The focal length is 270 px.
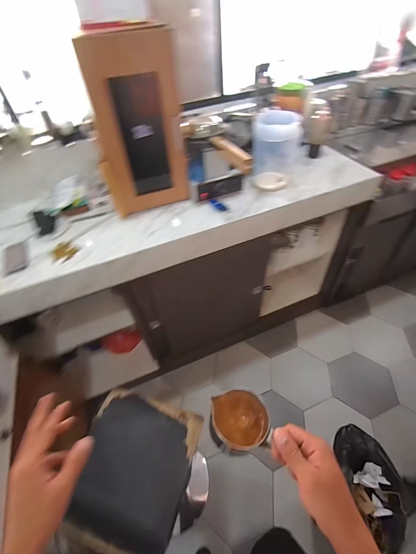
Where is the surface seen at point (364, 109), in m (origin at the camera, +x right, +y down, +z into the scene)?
(0.829, -0.891, 1.428)

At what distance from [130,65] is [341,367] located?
1.686 metres

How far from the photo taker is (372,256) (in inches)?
60.69

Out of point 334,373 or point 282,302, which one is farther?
point 282,302

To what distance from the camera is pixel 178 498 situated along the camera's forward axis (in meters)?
0.729

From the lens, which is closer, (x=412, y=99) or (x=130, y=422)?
(x=130, y=422)

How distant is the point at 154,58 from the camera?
0.756 meters

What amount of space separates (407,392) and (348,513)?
4.658 feet

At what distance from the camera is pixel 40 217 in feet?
3.346

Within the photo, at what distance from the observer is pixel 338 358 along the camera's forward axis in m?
1.575

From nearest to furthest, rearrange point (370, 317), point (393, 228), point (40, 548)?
point (40, 548) < point (393, 228) < point (370, 317)

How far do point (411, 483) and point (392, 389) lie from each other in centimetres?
41.8

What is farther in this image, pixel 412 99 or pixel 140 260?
pixel 412 99

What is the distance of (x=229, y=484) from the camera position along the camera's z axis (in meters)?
1.210

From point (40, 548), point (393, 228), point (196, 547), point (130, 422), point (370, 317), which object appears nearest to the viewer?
point (40, 548)

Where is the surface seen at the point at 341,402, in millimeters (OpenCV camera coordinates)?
(686, 647, 1381)

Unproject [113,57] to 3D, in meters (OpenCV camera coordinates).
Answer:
(-0.247, -0.575, 0.702)

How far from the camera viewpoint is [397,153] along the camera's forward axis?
5.439 ft

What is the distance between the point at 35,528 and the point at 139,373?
4.169ft

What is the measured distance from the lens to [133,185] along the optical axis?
100.3cm

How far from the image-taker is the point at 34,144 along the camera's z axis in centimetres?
110.9

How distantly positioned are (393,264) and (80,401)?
211.3 centimetres

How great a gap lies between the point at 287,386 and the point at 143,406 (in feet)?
2.879
